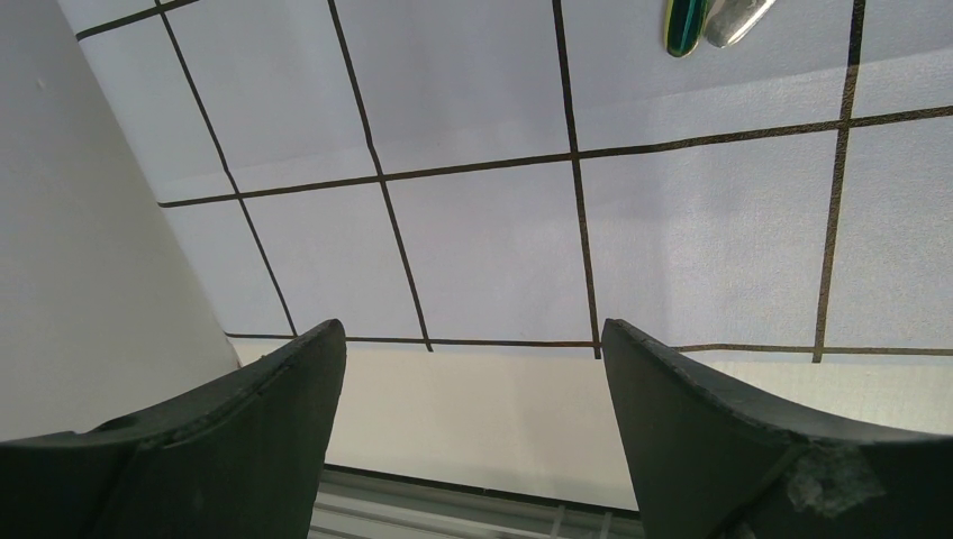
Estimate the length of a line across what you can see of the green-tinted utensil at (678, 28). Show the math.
Physical size ≈ 1.1 cm
Edges: (664, 28), (701, 28)
Apparent size = 701 - 664 = 37 px
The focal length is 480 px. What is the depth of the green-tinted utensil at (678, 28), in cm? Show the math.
Depth = focal length * physical size / apparent size = 480 * 1.1 / 37 = 14.3 cm
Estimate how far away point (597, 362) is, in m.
0.21
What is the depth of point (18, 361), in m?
0.25
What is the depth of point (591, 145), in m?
0.17
